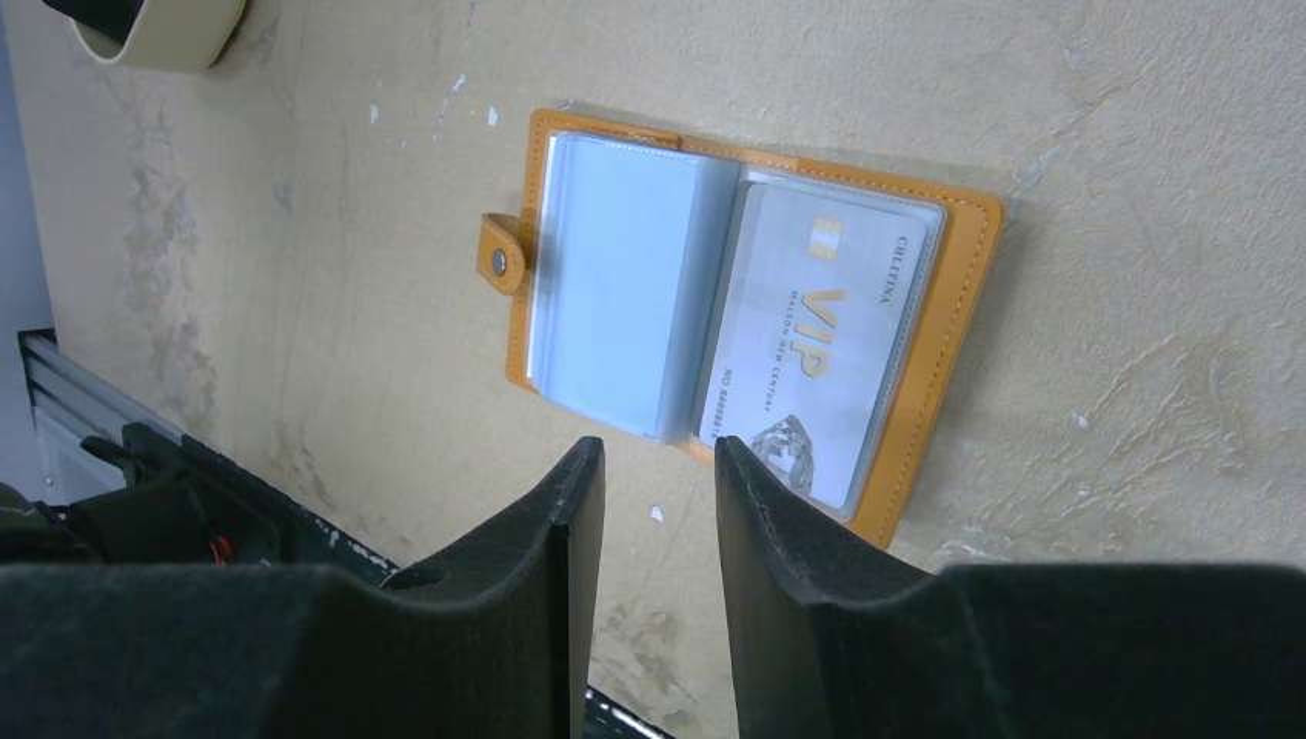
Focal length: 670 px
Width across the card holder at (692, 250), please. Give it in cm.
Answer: I'd put it at 9.7 centimeters.
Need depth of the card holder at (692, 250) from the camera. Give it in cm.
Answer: It's 20.6 centimeters away.
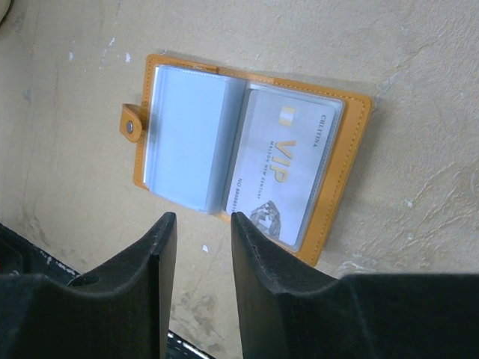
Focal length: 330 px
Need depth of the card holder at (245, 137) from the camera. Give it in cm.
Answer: It's 20.8 centimeters away.
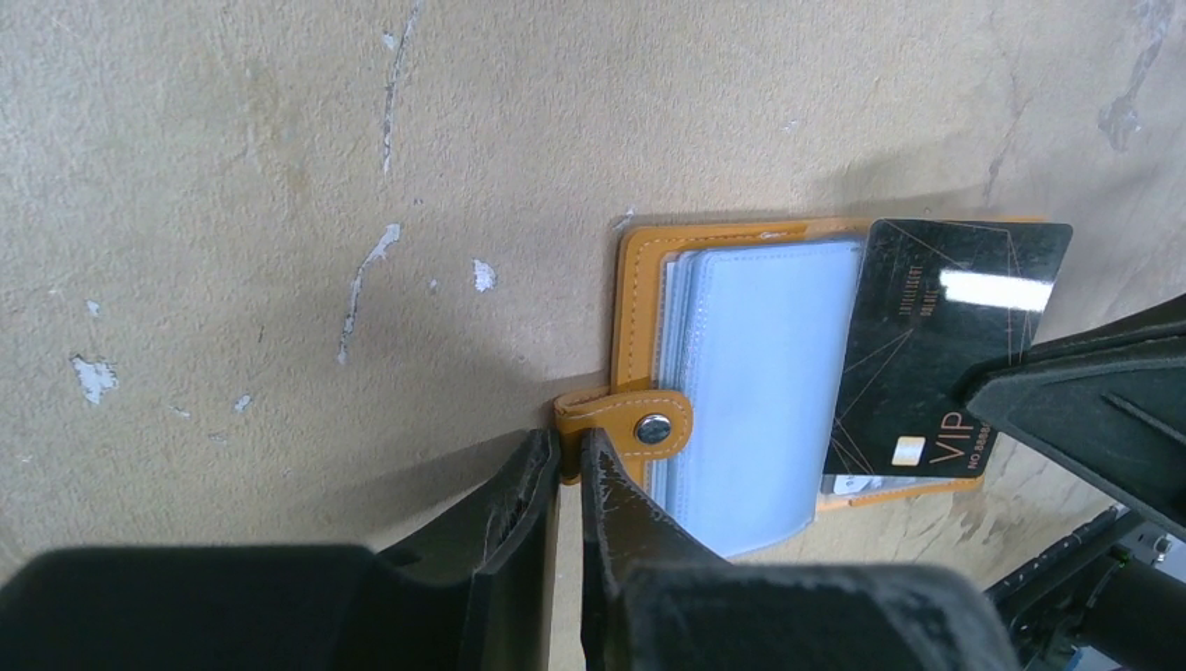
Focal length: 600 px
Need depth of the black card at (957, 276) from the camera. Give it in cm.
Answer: It's 17.2 centimeters away.
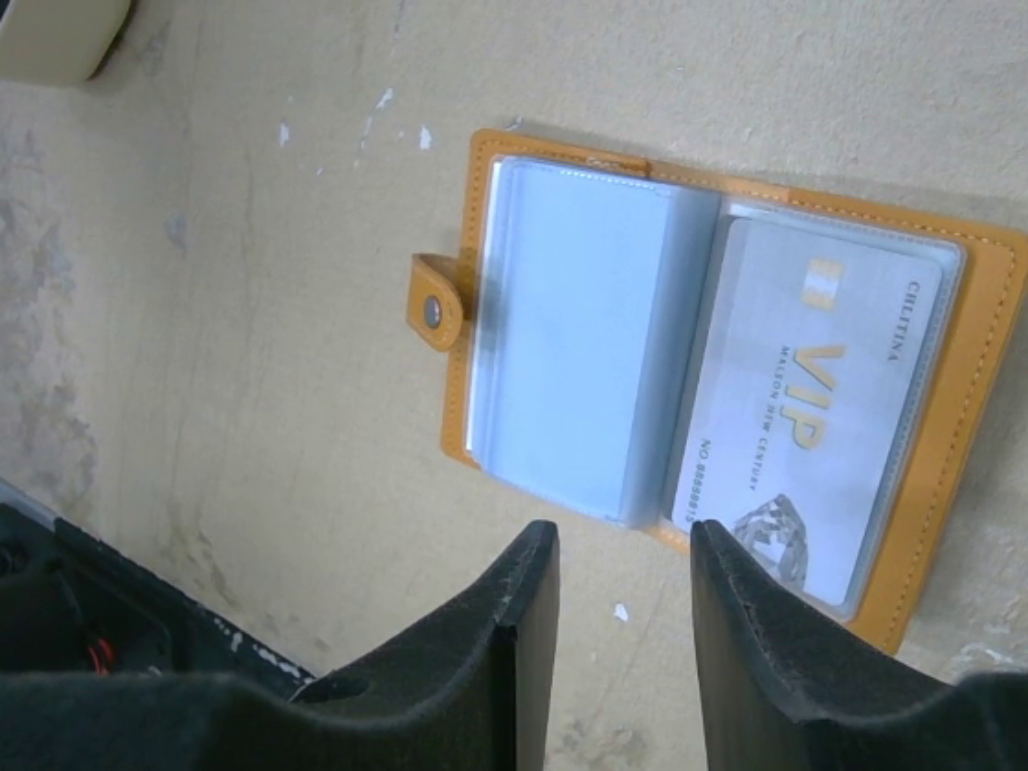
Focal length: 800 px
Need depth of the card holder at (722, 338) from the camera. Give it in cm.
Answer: It's 20.4 centimeters away.
